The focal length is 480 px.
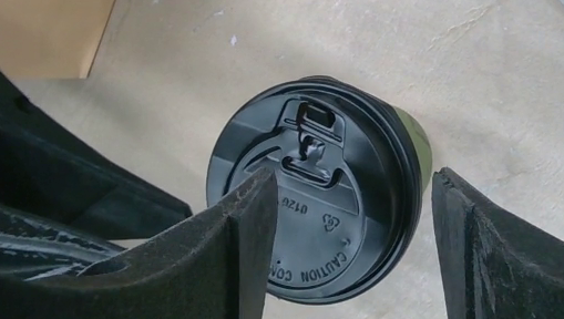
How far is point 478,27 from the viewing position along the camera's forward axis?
0.825ft

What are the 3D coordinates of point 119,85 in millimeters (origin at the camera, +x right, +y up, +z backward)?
(-120, 56, -379)

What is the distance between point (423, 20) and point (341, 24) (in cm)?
5.1

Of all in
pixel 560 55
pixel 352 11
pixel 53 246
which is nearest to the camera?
pixel 53 246

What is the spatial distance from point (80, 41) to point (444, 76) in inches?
10.26

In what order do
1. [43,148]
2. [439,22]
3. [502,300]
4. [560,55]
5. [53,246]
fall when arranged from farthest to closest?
[439,22] → [560,55] → [43,148] → [53,246] → [502,300]

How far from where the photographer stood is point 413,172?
172 millimetres

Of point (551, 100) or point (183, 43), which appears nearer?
point (551, 100)

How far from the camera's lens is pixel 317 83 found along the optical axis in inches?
7.12

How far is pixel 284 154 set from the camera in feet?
0.613

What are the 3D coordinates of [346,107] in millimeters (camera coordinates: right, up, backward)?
(23, 19, -172)

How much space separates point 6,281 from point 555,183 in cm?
26.2

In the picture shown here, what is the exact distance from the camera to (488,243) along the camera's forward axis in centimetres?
8.4

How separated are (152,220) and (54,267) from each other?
43 millimetres

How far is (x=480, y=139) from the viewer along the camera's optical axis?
10.19 inches

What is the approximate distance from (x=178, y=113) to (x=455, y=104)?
0.639ft

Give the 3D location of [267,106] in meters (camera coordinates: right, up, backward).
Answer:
(-0.005, 0.020, -0.182)

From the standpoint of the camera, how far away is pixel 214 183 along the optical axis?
7.84 inches

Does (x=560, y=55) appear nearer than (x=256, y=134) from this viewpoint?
No

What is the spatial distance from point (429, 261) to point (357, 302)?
0.184ft

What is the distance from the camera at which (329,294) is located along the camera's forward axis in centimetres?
18.3

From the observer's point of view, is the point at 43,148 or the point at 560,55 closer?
the point at 43,148

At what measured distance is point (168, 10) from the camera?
0.349 meters
